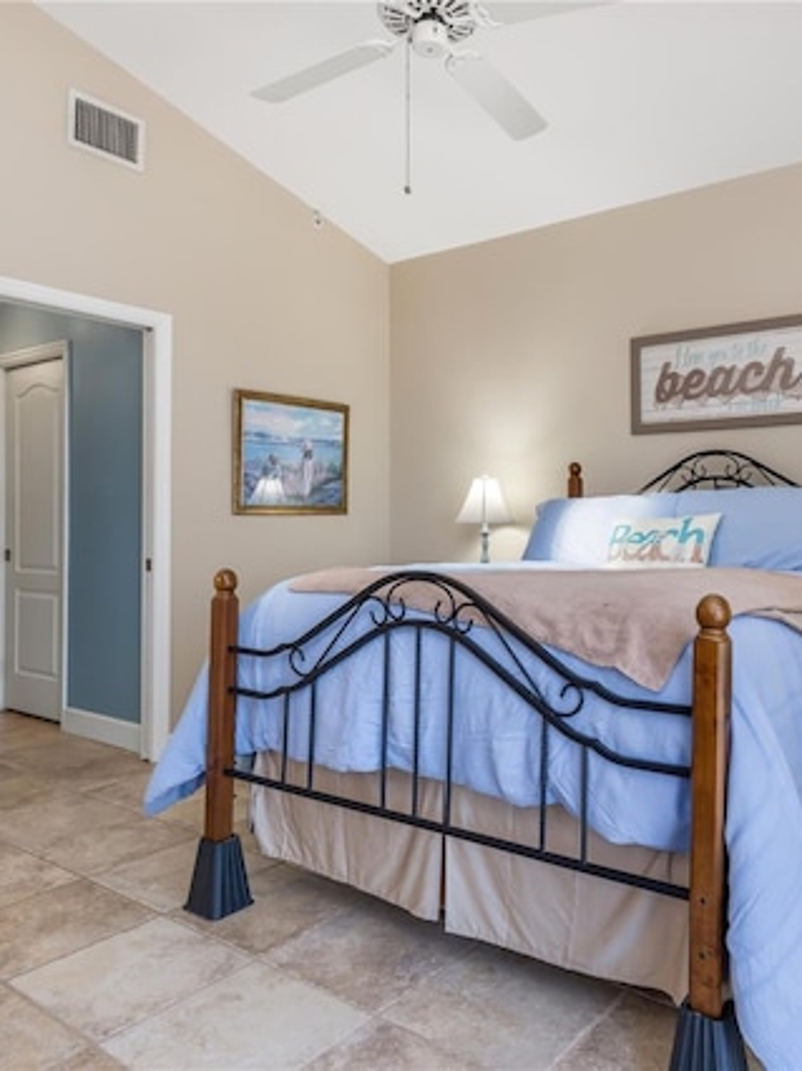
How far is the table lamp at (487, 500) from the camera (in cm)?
432.4
